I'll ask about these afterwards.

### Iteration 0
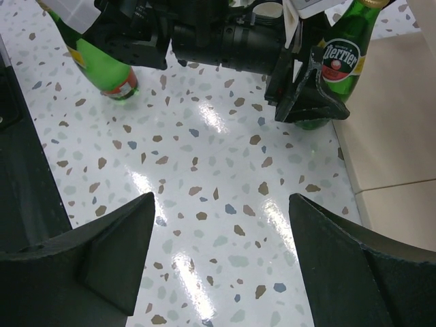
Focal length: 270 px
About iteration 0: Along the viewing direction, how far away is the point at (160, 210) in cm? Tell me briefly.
It's about 39.6 centimeters away.
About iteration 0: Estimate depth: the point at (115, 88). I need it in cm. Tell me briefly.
About 42.4 centimeters.

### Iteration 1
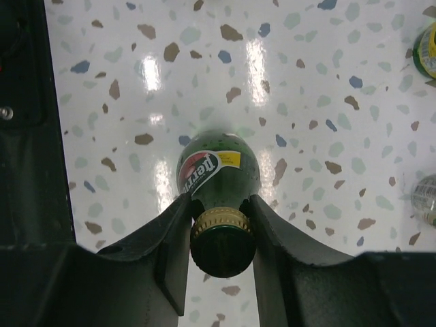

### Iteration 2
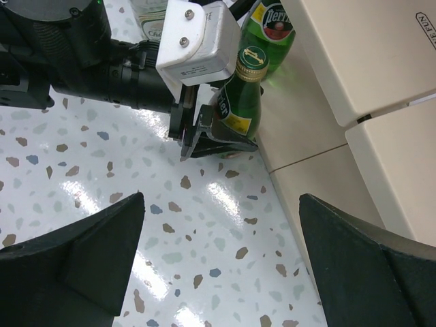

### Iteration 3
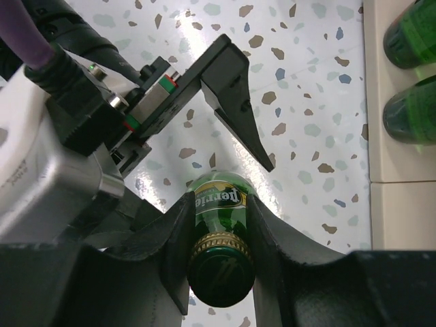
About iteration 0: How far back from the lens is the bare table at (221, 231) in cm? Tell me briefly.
37.8 centimeters.
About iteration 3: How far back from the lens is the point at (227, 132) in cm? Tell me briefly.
I'd estimate 32.4 centimeters.

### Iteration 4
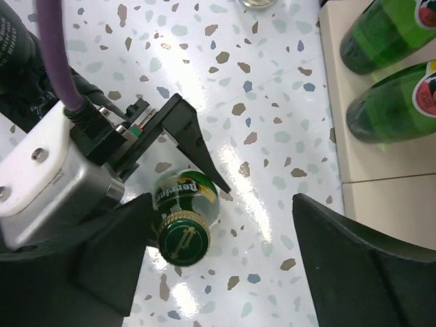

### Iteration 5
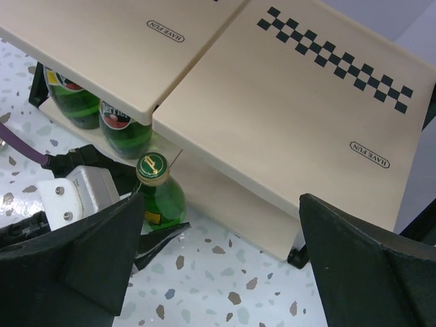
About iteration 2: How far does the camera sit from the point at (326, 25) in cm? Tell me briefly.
Around 19.0 centimeters.
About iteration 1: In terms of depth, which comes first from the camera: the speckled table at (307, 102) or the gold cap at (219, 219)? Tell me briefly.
That's the gold cap.
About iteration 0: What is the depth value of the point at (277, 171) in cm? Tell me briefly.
Depth: 39.5 centimeters.
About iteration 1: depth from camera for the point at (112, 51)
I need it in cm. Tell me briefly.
The camera is 28.7 centimeters from the point at (112, 51).
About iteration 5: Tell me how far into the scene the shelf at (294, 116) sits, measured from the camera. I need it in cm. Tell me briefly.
That's 25.4 centimeters.
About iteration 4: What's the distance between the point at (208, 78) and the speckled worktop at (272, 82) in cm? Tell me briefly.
8.4 centimeters
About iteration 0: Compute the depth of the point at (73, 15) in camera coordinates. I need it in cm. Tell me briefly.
24.4 centimeters, roughly.
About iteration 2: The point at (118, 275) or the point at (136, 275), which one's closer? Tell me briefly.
The point at (118, 275).
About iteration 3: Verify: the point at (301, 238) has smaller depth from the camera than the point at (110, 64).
Yes
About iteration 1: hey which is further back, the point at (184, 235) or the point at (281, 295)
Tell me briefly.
The point at (184, 235) sits farther back.
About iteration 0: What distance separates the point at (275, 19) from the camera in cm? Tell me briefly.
About 25.9 centimeters from the camera.
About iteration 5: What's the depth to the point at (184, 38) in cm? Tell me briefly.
26.2 centimeters from the camera.
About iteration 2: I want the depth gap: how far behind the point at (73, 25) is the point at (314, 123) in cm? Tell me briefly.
Roughly 24.0 centimeters farther from the camera.
